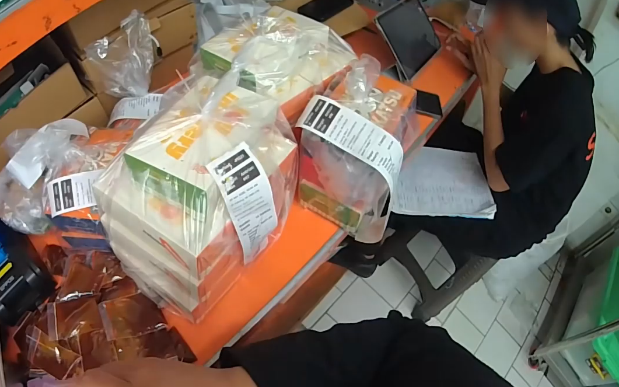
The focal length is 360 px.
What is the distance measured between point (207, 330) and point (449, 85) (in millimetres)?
784

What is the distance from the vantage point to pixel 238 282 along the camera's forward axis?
533 mm

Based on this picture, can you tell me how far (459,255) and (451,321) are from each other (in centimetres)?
50.5

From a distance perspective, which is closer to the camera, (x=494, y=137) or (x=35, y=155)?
(x=35, y=155)

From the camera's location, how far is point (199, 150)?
371 mm

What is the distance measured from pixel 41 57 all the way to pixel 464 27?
1149mm

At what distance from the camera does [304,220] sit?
22.98 inches

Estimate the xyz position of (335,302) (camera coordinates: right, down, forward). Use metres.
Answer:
(0.108, 0.405, 1.318)

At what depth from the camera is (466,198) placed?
2.666 ft

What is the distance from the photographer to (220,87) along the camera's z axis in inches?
16.71

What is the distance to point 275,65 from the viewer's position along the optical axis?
0.47 meters

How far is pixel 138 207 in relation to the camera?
36.9cm

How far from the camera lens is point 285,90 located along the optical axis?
0.52 meters

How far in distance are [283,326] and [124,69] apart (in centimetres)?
92.8

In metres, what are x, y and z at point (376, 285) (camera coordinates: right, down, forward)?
(0.279, 0.356, 1.390)

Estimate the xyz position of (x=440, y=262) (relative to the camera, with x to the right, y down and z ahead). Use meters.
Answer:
(0.583, 0.276, 1.482)

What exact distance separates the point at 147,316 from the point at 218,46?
417 millimetres

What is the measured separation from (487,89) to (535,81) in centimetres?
13.0

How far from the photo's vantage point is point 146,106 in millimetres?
592
